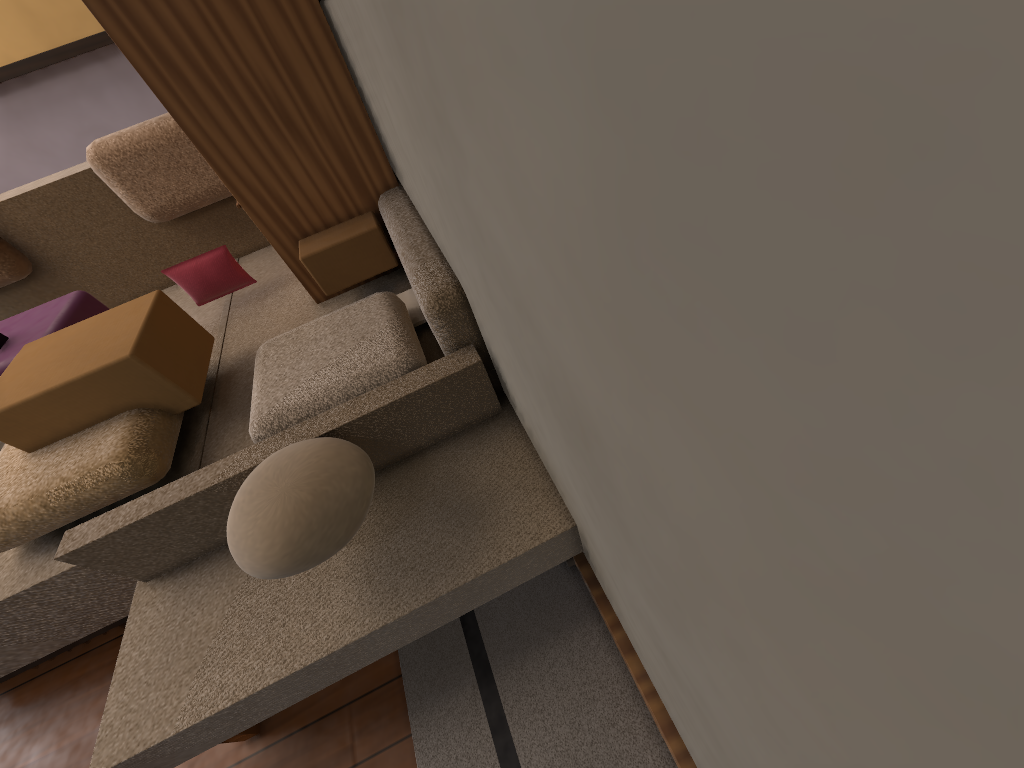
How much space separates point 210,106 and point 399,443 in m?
1.04

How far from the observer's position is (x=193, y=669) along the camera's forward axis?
848mm

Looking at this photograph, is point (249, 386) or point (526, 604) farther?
point (249, 386)

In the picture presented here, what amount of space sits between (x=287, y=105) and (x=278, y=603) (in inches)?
51.98

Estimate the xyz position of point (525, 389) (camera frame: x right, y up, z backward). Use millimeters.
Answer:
(22, -9, -630)

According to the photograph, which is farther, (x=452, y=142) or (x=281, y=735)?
(x=281, y=735)

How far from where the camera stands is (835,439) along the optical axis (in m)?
0.09

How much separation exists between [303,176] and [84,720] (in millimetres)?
1803

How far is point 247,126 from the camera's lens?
3.572ft

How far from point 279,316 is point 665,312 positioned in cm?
169.8

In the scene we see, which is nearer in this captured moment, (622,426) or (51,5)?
(622,426)

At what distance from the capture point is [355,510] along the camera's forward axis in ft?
2.48

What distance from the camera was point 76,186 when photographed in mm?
1564

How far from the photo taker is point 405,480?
3.383 feet

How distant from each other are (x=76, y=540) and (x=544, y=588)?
44.29 inches

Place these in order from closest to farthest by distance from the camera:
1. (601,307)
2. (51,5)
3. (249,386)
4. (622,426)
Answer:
1. (601,307)
2. (622,426)
3. (249,386)
4. (51,5)

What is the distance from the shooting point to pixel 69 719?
1.19 meters

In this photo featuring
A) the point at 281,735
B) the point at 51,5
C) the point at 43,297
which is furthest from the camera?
the point at 51,5

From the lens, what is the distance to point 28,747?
1.16 metres

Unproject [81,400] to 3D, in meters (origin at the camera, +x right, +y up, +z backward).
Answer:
(-1.120, -0.043, -1.001)

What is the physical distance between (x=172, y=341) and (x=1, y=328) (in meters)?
0.70

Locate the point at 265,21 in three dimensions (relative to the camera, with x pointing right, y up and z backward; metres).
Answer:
(-0.623, 0.916, -0.972)

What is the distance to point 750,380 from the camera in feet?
0.36
